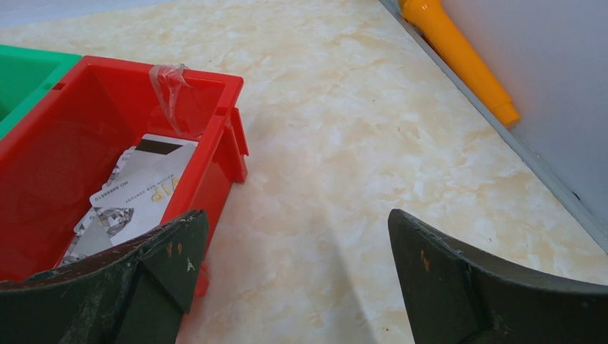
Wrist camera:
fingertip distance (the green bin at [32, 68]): 9 inches.
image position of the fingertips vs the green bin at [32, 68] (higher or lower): Lower.
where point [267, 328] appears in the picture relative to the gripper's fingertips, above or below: Below.
